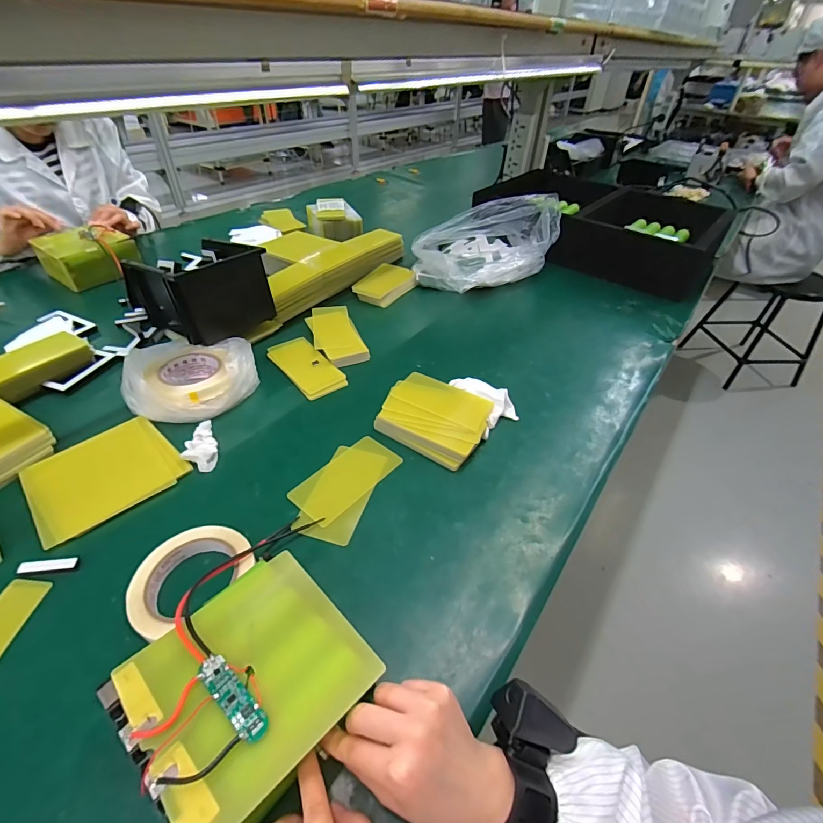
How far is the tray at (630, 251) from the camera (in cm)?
101.9
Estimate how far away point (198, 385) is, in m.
0.590
